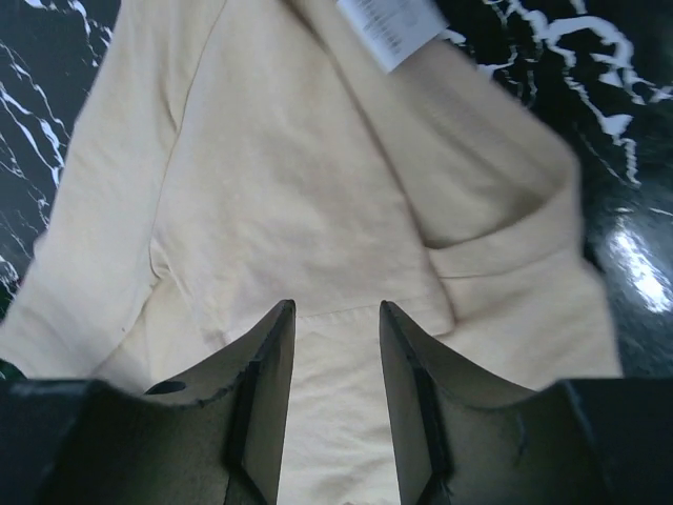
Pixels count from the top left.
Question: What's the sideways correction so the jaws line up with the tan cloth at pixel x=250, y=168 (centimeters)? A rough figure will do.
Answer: 5cm to the left

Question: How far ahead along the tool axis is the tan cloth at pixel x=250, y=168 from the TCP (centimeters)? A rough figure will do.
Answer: Approx. 10cm

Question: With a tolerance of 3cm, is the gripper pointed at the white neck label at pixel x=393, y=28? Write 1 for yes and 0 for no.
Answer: 0

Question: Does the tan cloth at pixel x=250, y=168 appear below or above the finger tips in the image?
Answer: Above

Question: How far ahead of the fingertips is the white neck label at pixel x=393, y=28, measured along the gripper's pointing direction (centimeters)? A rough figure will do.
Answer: Approx. 9cm

